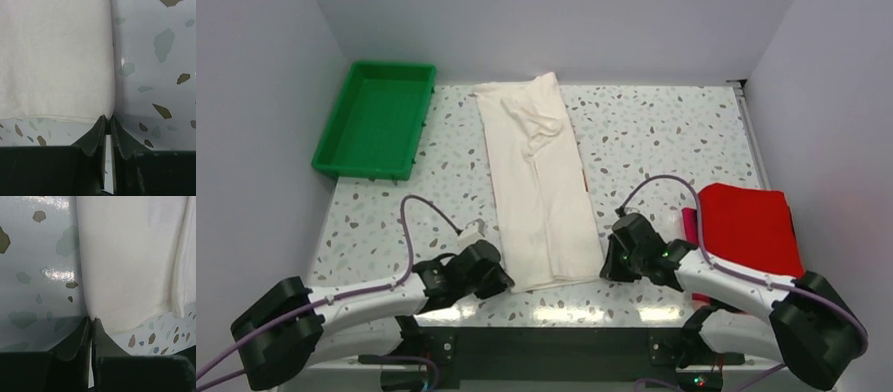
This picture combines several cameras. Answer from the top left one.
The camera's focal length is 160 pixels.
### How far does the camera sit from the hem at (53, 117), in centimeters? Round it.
~18 cm

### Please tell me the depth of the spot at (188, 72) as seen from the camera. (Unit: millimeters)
~108 mm

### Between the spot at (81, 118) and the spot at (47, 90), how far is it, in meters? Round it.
~0.04 m

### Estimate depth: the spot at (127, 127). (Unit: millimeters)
~150 mm

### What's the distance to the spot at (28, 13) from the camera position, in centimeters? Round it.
~14 cm

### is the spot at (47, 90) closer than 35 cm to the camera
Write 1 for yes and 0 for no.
1

